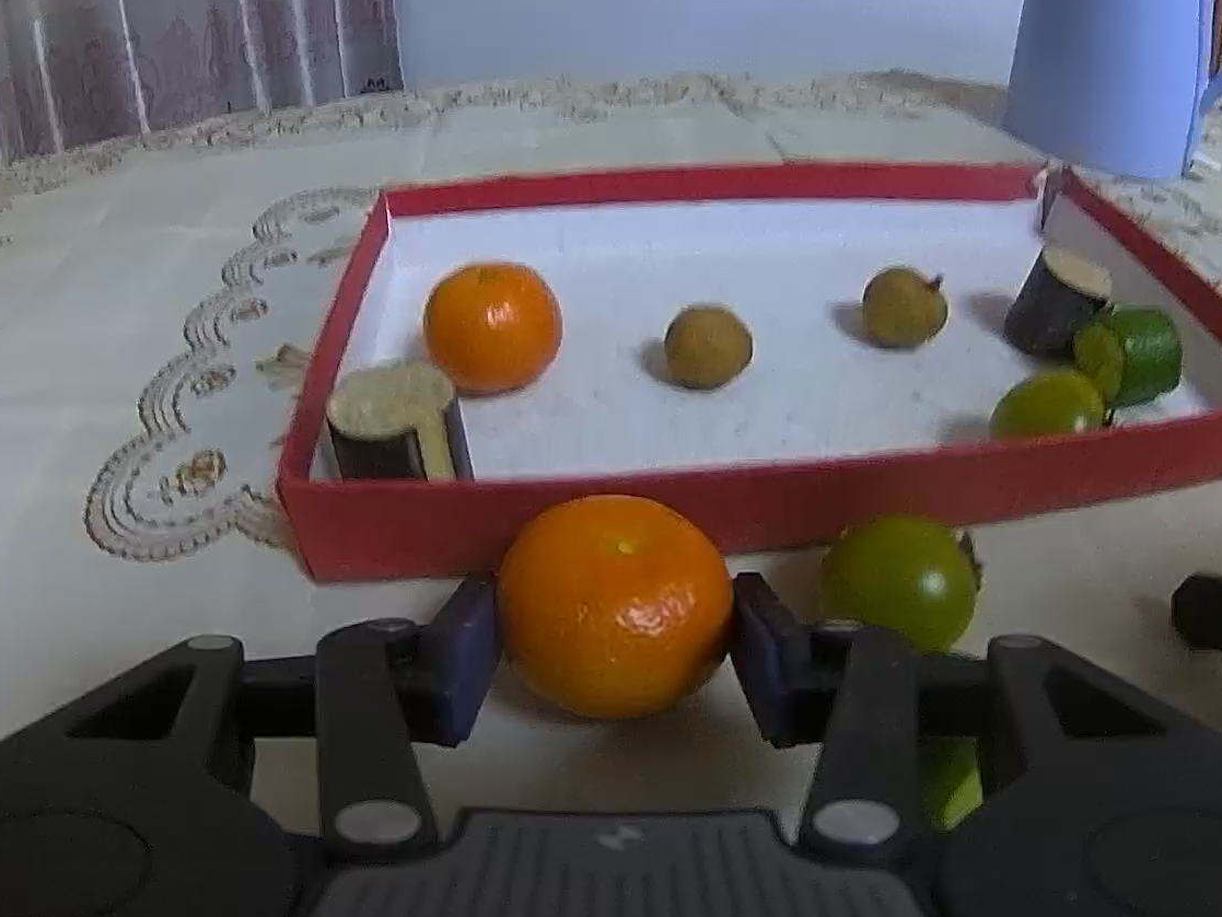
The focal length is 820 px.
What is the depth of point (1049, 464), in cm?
18.9
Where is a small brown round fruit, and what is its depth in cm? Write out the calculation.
Position in the image: (705, 341)
Opposite edges: (664, 346), (752, 346)
Apparent size = 752 − 664 = 88 px
Physical size ≈ 2.7 cm
Distance = focal length × physical size ÷ apparent size = 820 × 2.7 ÷ 88 = 25.2 cm
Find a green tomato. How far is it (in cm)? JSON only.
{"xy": [899, 573], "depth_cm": 15.8}
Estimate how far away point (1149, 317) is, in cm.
23.7
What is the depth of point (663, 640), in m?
0.130
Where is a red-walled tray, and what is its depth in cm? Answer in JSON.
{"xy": [352, 529], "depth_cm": 17.8}
